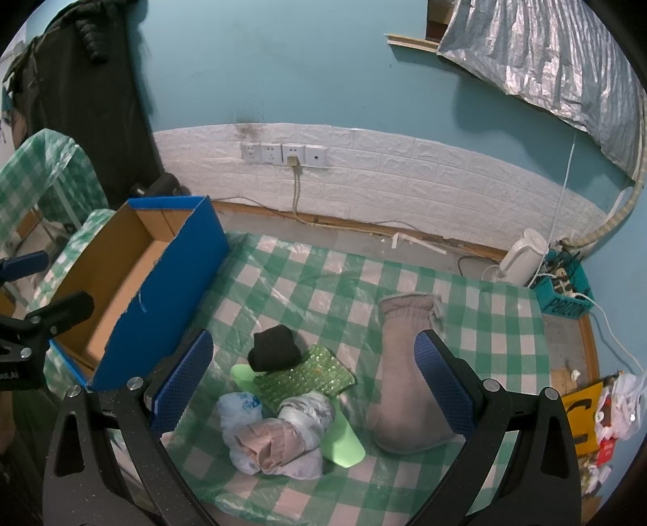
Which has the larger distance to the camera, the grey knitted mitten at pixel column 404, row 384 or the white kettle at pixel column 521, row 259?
I think the white kettle.
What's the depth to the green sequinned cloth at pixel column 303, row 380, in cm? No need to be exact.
It's about 27 cm away.
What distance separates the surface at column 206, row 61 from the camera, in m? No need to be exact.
Looks like 0.59 m.
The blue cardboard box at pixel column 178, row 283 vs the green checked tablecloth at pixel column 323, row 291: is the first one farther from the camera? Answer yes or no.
no
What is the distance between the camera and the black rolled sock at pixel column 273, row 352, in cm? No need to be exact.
The black rolled sock at pixel column 273, row 352 sits about 27 cm away.
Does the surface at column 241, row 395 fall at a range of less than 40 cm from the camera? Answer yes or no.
yes
